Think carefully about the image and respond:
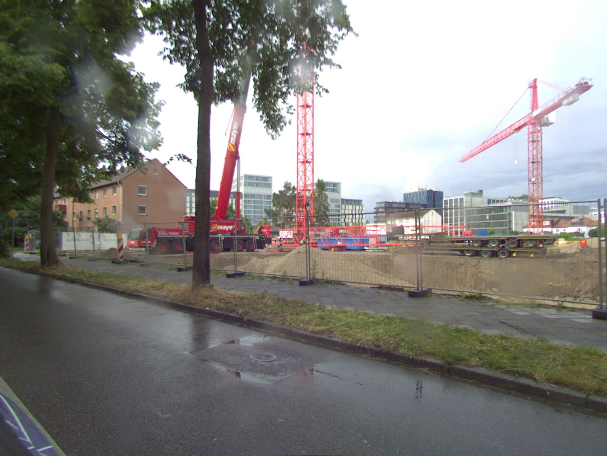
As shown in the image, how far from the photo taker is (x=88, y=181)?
30.2 m

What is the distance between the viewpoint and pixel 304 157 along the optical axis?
200 ft

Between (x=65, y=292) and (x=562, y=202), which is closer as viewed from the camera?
(x=562, y=202)

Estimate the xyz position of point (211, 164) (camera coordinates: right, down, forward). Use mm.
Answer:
(-2189, -1476, 9084)

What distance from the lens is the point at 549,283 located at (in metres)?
26.2

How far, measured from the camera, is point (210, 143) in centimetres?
902

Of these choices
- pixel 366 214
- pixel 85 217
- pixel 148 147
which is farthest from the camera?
pixel 85 217

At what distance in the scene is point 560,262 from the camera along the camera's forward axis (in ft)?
88.7

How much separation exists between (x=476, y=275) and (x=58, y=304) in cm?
2879

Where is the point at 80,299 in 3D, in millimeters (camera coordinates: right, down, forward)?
(-5379, 1673, 9311)

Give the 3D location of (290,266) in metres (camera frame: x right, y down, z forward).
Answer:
(-0.96, 2.71, 27.34)

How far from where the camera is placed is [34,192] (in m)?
27.7

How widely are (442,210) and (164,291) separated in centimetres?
704

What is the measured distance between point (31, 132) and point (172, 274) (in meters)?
12.4

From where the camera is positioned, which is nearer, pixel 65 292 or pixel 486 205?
pixel 486 205

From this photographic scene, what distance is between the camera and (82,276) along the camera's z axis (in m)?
13.6

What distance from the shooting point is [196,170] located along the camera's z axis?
29.2ft

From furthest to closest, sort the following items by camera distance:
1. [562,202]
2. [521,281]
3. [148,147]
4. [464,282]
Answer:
[464,282] > [521,281] > [148,147] > [562,202]

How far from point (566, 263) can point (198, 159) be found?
1105 inches

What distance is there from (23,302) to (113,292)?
2136mm

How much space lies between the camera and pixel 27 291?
36.1ft

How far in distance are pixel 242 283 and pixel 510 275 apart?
2420 cm

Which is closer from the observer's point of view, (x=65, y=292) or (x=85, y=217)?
(x=65, y=292)
